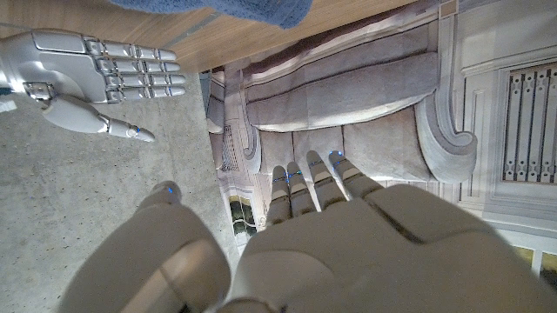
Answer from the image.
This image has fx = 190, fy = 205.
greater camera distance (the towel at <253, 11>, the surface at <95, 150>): the surface at <95, 150>
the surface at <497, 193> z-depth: 0.384 m
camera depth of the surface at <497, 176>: 0.380 m
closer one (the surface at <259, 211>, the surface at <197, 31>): the surface at <197, 31>
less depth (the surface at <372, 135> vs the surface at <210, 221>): the surface at <372, 135>
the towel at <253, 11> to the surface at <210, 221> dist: 0.980 m
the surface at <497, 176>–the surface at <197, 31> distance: 0.679 m
